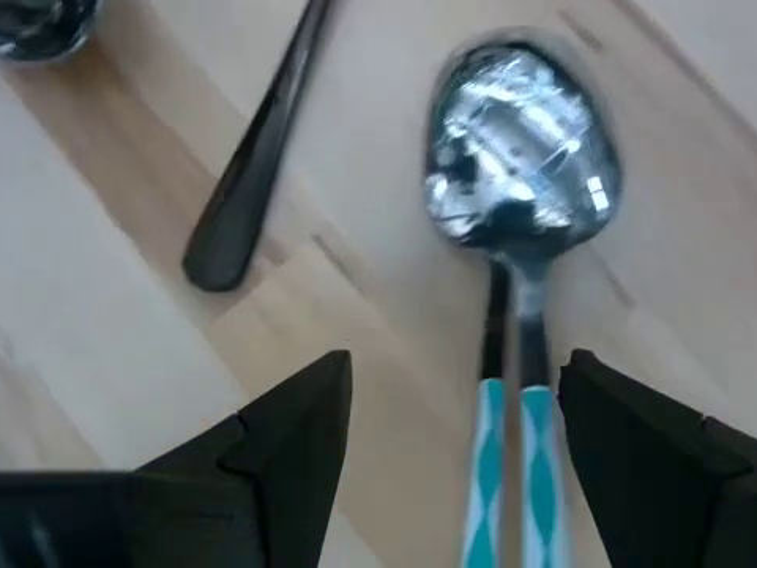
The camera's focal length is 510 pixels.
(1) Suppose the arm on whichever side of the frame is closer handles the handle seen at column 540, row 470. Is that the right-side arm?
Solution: Yes
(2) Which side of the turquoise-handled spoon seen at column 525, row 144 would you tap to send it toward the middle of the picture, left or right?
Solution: Right
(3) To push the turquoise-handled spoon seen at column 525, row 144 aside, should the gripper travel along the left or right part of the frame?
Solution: Right
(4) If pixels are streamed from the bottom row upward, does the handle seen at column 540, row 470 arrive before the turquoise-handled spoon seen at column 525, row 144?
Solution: Yes
